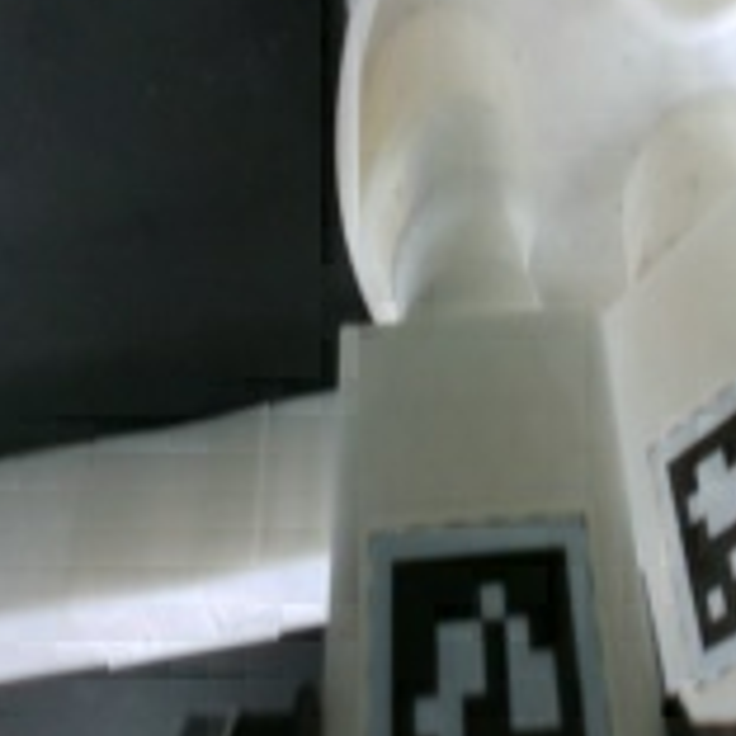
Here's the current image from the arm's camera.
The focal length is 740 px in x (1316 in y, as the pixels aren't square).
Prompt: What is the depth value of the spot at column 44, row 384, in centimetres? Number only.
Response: 21.5

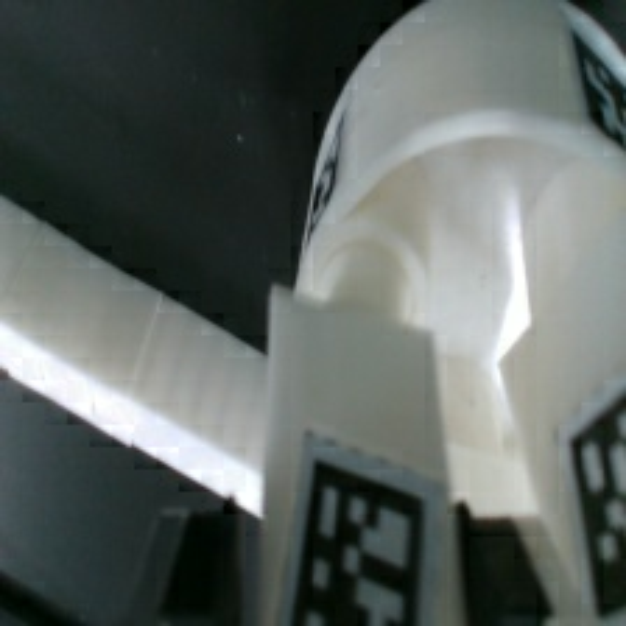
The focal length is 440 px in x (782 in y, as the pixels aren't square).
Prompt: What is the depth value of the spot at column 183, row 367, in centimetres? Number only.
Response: 17.4

